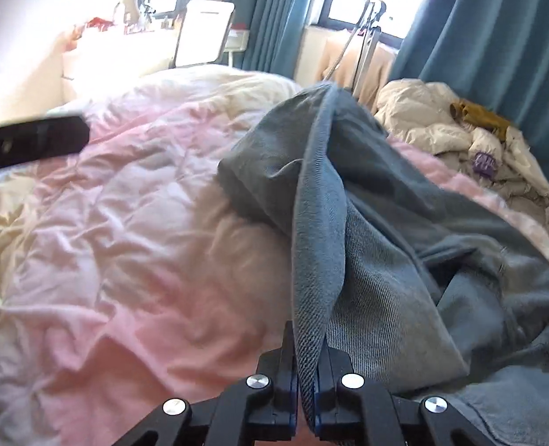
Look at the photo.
the point at (322, 432) camera distance (cm): 6
depth of the point at (183, 54) (cm): 108
distance camera to the point at (498, 289) (cm): 21
the point at (247, 409) z distance from camera (cm): 6
depth at the point at (514, 169) (cm): 70
the point at (392, 231) distance from lens (cm): 25
